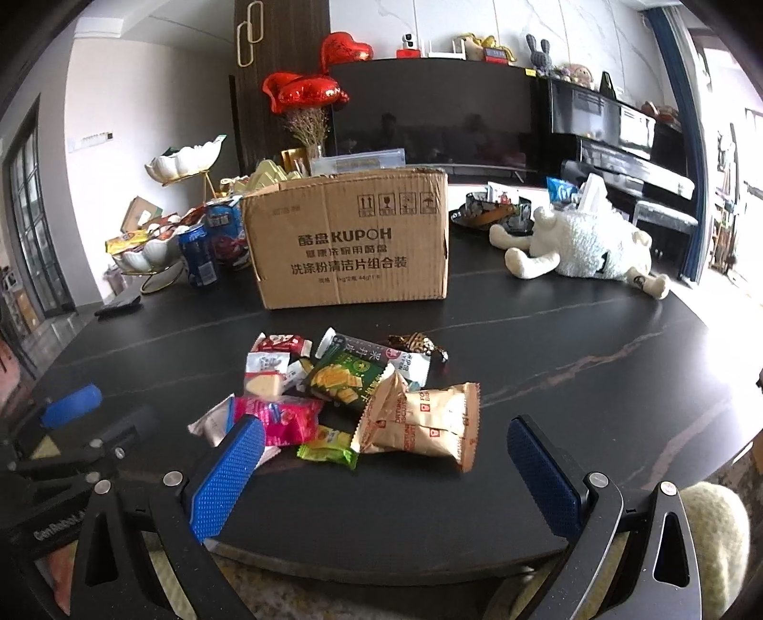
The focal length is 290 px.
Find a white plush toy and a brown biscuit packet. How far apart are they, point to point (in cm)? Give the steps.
White plush toy: pixel (589, 242), depth ≈ 35.8 cm
Brown biscuit packet: pixel (433, 422), depth ≈ 18.0 cm
Offset across the image ≈ 34.1 cm
Depth offset = 35.8 − 18.0 = 17.8 cm
Total distance = √(offset across the image² + depth offset²) = √(34.1² + 17.8²) = 38.5 cm
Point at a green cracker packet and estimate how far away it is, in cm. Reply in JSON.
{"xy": [329, 446], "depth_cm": 19.0}
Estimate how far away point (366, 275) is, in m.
0.332
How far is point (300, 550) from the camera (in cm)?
13.9
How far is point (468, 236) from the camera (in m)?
0.561
